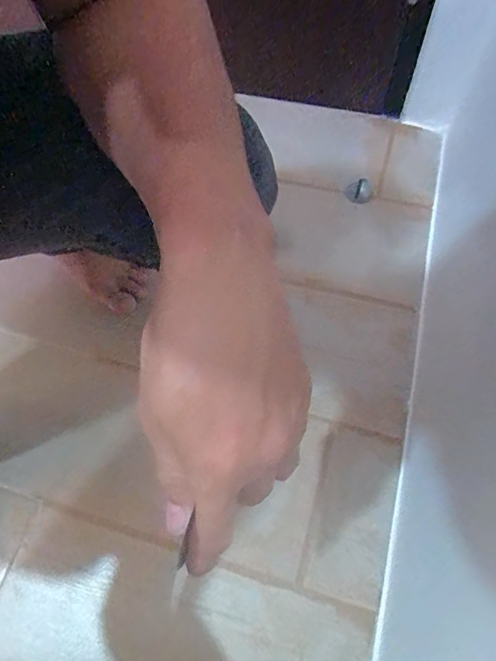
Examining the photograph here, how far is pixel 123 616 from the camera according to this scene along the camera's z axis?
1.620 feet

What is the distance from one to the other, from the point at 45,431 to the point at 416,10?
0.869 m

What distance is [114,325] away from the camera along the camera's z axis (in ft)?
2.139

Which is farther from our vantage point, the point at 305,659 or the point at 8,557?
the point at 8,557

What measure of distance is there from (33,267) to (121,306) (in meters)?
0.164

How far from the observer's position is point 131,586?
0.505 meters

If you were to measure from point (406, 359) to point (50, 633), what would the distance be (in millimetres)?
567

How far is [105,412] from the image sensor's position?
0.602 m

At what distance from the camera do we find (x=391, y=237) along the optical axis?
0.711 m

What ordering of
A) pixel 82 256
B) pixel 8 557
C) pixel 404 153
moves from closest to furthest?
pixel 8 557
pixel 82 256
pixel 404 153

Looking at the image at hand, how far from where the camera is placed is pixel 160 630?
1.595 feet

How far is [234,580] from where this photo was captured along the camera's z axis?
495 mm

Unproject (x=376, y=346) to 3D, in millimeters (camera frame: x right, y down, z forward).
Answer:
(193, 24, 628)

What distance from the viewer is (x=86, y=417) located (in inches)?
23.81

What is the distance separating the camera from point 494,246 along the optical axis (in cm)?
49.4

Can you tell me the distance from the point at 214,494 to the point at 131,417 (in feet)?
1.400

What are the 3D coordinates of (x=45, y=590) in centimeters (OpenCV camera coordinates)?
(-24.3, 31.2, 50.5)

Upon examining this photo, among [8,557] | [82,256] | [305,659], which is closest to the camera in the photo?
[305,659]

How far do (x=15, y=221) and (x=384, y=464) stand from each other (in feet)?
1.628

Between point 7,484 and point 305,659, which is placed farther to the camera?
point 7,484

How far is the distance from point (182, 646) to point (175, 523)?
370mm

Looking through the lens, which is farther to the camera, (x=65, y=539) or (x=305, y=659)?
(x=65, y=539)

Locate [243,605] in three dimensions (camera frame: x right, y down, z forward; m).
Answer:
(-0.005, 0.319, 0.487)
